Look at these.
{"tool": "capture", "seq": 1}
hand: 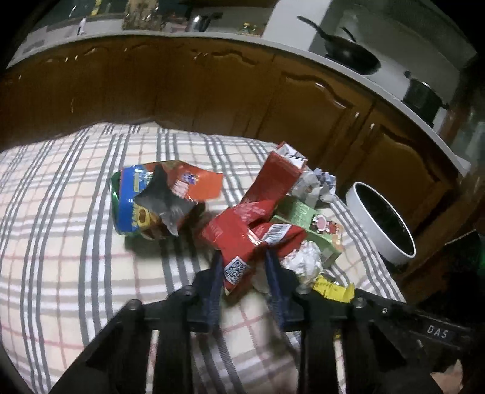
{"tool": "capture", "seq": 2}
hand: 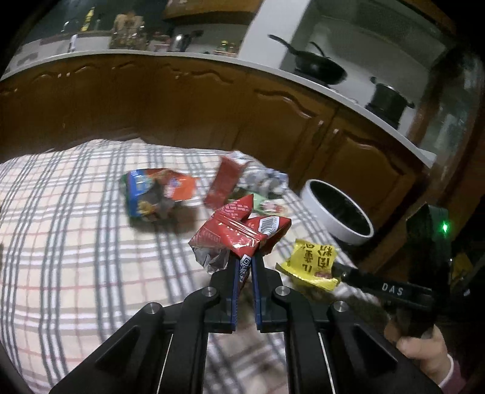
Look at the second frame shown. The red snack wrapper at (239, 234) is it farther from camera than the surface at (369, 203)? no
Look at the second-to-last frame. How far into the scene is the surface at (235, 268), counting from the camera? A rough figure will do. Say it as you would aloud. twelve centimetres
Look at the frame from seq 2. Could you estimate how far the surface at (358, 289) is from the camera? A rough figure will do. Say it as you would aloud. twenty-five centimetres
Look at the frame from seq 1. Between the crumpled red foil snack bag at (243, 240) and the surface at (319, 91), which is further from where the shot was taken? the surface at (319, 91)
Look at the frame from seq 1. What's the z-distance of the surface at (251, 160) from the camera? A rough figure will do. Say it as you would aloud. twenty-nine centimetres
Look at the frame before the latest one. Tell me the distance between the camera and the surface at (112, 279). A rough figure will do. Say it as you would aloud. twelve centimetres
